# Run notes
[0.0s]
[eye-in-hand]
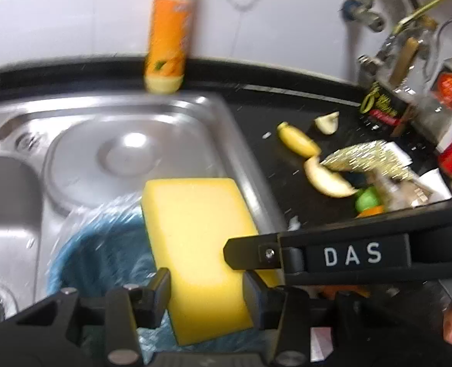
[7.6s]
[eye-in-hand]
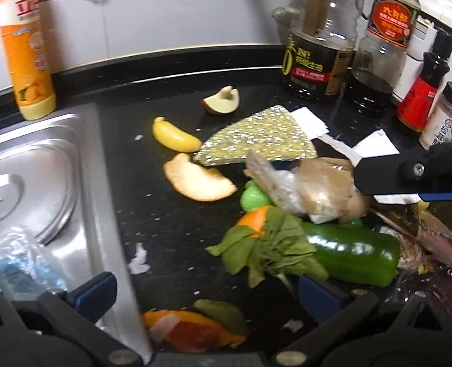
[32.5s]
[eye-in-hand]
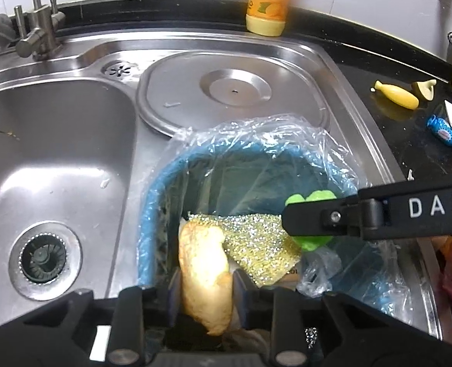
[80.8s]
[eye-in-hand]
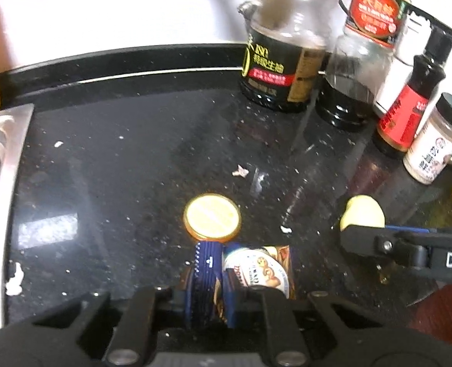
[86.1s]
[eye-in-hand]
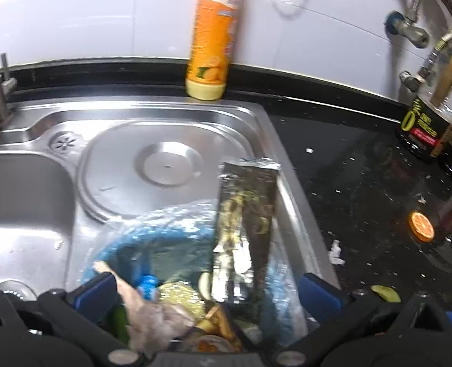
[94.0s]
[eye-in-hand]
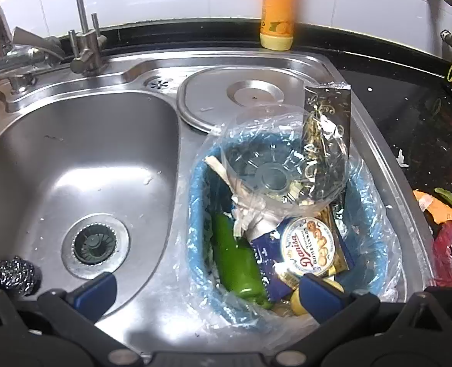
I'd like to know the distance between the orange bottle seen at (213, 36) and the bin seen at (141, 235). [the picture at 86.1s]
261 mm.
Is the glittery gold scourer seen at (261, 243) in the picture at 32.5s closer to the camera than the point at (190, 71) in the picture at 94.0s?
Yep.
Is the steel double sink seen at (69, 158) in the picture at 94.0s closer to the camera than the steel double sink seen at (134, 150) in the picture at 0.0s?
Nope.
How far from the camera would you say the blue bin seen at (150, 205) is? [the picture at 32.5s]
184 mm.
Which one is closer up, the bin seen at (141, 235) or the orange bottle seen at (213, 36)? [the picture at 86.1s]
The bin.
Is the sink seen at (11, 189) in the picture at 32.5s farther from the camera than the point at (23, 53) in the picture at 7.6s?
Yep.
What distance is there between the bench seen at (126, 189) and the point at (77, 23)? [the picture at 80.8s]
262 mm.
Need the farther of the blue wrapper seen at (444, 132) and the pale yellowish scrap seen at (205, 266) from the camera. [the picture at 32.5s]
The blue wrapper.
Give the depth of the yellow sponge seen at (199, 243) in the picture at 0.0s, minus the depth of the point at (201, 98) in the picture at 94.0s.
-184 mm.
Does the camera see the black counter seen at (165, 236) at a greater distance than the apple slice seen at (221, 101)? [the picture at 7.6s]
Nope.
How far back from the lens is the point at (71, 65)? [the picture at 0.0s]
363 mm.
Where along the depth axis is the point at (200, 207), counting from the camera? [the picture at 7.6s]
260 mm.
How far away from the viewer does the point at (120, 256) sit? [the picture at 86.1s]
224 mm.
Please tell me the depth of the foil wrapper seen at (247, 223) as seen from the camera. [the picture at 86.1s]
240 mm.
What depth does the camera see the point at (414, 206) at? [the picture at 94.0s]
234 mm.
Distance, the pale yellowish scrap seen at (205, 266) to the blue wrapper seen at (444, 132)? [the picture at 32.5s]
332 mm.
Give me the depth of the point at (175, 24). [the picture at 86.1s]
362 mm.
